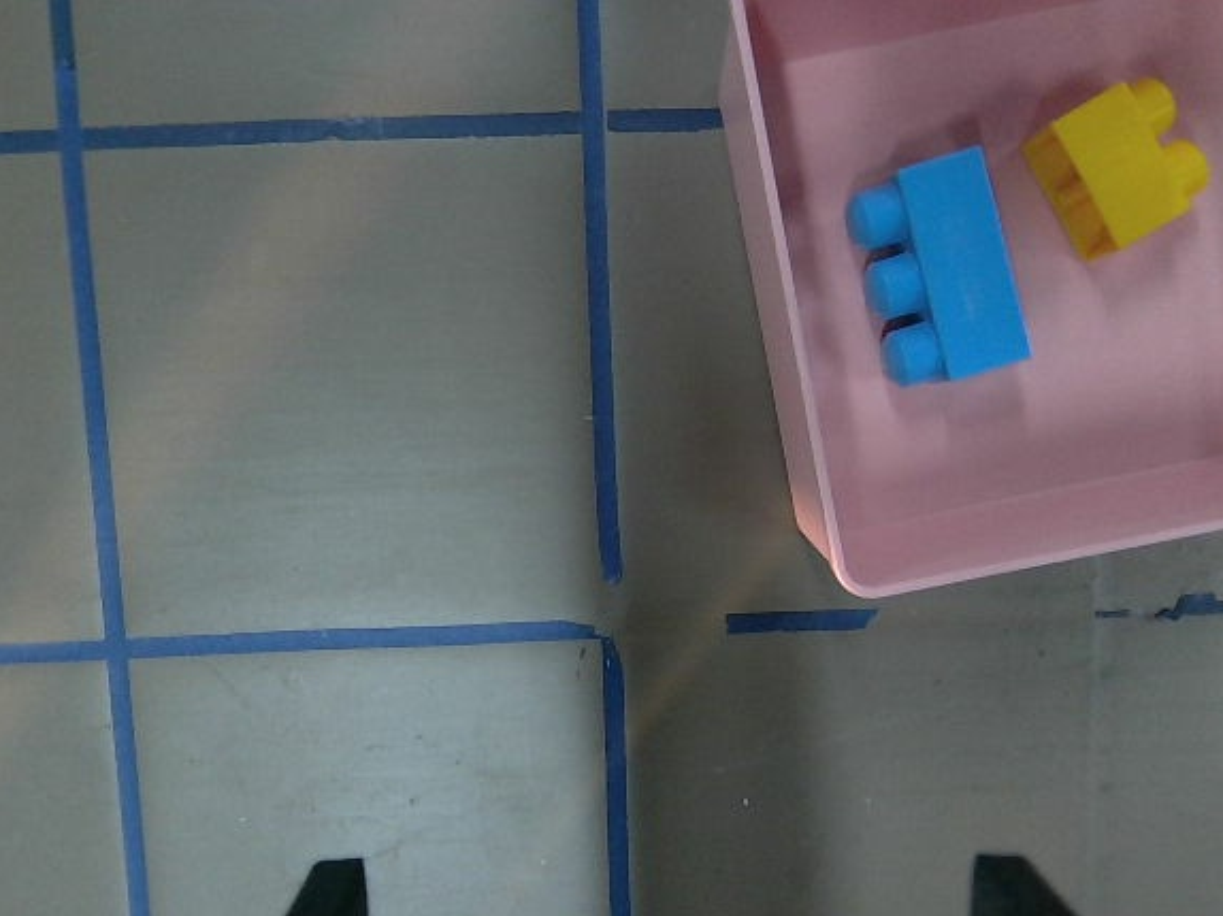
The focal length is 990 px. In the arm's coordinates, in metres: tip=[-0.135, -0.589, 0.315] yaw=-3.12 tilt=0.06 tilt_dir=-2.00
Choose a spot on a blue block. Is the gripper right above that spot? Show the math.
Blue block: pixel (940, 280)
Spot straight below the gripper: (611, 595)
Error right in the picture ~ 0.146 m
Error up in the picture ~ 0.141 m
Picture right, in the arm's axes = (cos(yaw), sin(yaw)) = (cos(-3.12), sin(-3.12)) = (-1.000, -0.022)
Picture up, in the arm's axes = (-sin(yaw), cos(yaw)) = (0.022, -1.000)
Move = error right * picture right + error up * picture up = 0.146 * (-1.000, -0.022) + 0.141 * (0.022, -1.000) = (-0.143, -0.144) m
Target = tip + move = (-0.135, -0.589) + (-0.143, -0.144) = (-0.278, -0.733) m
Distance to move = sqrt((-0.143)**2 + (-0.144)**2) = 0.203 m
Lined up (within 0.02 m)? 0.203 >= 0.02, so no
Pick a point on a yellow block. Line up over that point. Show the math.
Yellow block: pixel (1106, 173)
Spot straight below the gripper: (611, 595)
Error right in the picture ~ 0.218 m
Error up in the picture ~ 0.185 m
Picture right, in the arm's axes = (cos(yaw), sin(yaw)) = (cos(-3.12), sin(-3.12)) = (-1.000, -0.022)
Picture up, in the arm's axes = (-sin(yaw), cos(yaw)) = (0.022, -1.000)
Move = error right * picture right + error up * picture up = 0.218 * (-1.000, -0.022) + 0.185 * (0.022, -1.000) = (-0.214, -0.190) m
Target = tip + move = (-0.135, -0.589) + (-0.214, -0.190) = (-0.349, -0.779) m
Distance to move = sqrt((-0.214)**2 + (-0.190)**2) = 0.286 m
Lined up before moving (within 0.02 m)? 0.286 >= 0.02, so no
